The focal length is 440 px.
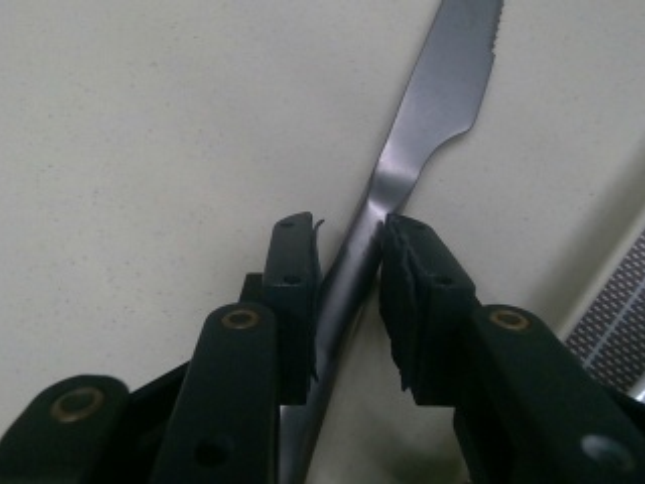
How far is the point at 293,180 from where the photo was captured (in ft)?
0.39

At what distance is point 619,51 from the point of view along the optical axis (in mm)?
129

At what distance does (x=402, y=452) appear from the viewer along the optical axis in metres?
0.10

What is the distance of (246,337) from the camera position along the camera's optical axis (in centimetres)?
6.5

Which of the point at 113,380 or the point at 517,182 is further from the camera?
the point at 517,182

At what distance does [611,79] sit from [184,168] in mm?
124

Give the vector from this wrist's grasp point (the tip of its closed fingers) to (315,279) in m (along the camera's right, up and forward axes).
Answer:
(-0.008, -0.001, -0.029)

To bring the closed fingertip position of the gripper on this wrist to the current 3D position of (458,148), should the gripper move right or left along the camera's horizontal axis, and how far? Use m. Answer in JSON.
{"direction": "right", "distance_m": 0.031}

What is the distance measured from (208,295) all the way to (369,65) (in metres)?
0.08

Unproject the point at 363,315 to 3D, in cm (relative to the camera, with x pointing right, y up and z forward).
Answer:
(0.9, -1.6, 9.6)

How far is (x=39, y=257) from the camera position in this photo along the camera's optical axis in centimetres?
11.1

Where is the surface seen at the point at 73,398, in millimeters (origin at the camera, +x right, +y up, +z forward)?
(-33, -21, 57)

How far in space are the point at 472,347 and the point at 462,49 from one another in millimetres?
96

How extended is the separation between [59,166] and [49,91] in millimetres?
23

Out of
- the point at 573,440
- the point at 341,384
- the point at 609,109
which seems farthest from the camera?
the point at 609,109

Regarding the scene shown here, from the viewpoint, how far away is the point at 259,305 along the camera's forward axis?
7.3 cm

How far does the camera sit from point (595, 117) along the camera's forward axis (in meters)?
0.12

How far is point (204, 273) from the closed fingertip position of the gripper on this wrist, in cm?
3.7

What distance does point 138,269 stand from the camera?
0.11m

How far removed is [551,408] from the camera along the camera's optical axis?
5.1 cm

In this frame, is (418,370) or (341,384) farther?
(341,384)

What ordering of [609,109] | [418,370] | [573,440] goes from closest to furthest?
[573,440] → [418,370] → [609,109]

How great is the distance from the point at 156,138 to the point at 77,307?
0.161 ft

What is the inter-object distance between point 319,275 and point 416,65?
0.07 m

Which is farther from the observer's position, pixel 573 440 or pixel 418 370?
pixel 418 370

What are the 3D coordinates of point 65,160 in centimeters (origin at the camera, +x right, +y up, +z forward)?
(-7.0, 2.2, 11.8)

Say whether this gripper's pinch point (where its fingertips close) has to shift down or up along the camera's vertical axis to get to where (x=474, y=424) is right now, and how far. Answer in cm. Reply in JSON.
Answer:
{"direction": "down", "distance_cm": 2.0}
